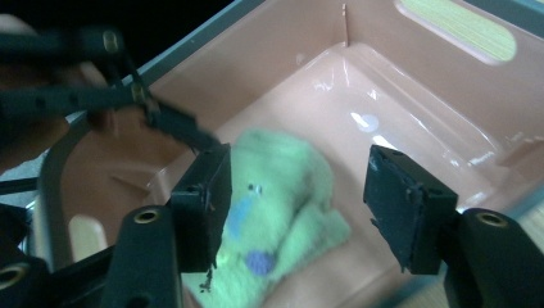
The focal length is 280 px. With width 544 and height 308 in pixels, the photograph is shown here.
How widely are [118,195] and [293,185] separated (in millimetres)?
151

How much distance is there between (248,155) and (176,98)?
0.079 meters

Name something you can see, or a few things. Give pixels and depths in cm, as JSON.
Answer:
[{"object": "glove", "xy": [276, 198], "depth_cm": 16.1}]

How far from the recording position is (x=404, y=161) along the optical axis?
8.2 centimetres

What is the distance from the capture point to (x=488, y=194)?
0.173 m

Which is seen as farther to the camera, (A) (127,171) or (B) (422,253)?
(A) (127,171)

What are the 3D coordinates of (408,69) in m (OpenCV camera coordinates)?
(0.108, -0.066, 0.218)

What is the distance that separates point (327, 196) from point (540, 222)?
0.411 feet

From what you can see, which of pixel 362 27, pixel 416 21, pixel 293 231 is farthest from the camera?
pixel 362 27

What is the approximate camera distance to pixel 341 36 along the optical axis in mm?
248

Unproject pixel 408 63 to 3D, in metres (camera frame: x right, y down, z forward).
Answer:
(0.106, -0.070, 0.214)

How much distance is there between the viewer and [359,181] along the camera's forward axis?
20.1cm

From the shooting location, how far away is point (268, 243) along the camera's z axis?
0.505ft

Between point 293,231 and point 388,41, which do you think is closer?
point 293,231

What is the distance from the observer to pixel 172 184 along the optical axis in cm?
24.8

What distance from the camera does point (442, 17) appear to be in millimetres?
165

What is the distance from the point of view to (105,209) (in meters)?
0.208

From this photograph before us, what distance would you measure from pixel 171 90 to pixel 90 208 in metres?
0.102
